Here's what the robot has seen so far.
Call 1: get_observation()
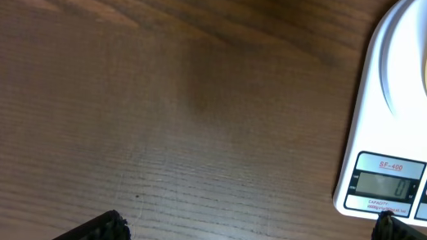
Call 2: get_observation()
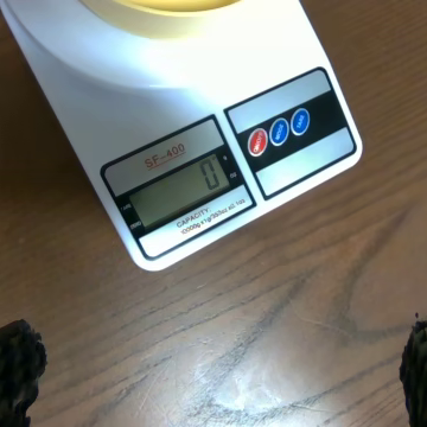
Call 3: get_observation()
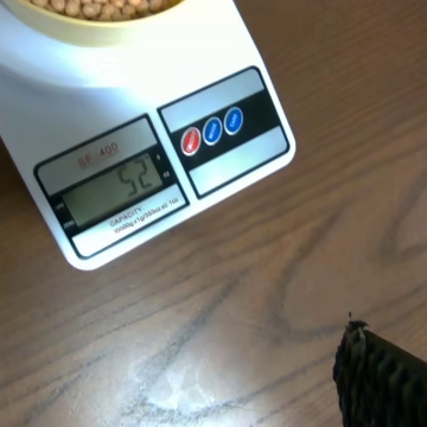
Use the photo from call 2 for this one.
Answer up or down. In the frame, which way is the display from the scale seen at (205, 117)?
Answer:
Down
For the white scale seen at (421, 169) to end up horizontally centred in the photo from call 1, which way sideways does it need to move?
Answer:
Left
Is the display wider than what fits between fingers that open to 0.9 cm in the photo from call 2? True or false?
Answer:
True
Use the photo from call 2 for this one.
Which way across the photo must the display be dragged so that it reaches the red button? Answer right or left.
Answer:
Right
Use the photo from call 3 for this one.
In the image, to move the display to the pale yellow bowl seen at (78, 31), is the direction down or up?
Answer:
Up
